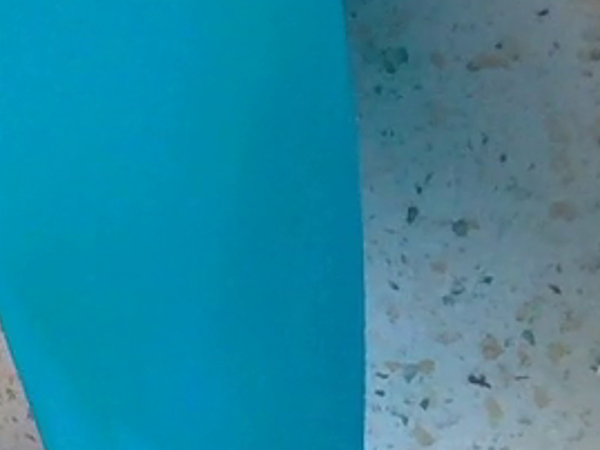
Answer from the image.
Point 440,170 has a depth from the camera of 10.3cm.
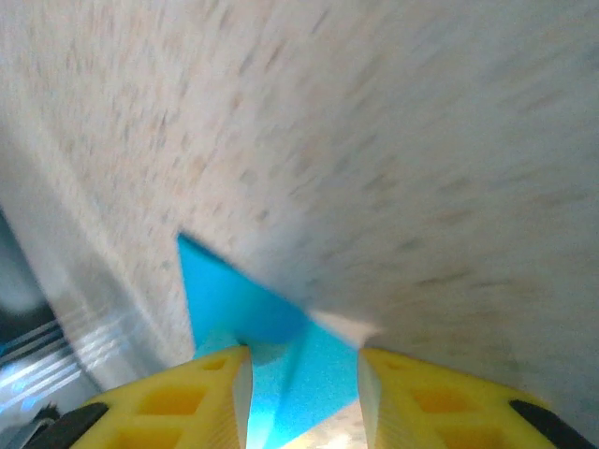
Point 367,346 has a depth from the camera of 9.1cm.
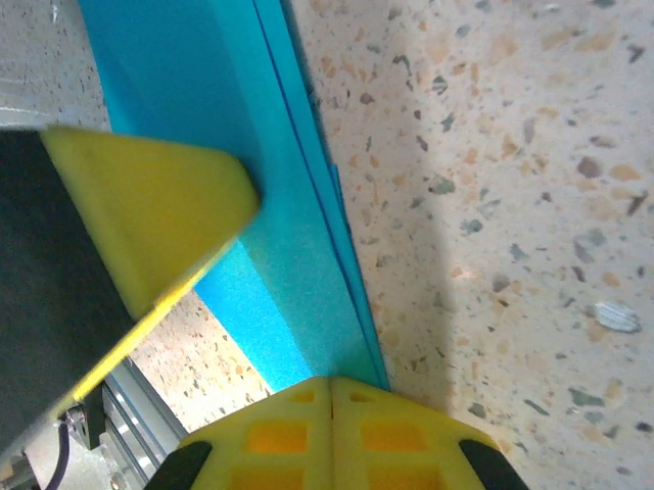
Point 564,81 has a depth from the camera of 5.0cm.
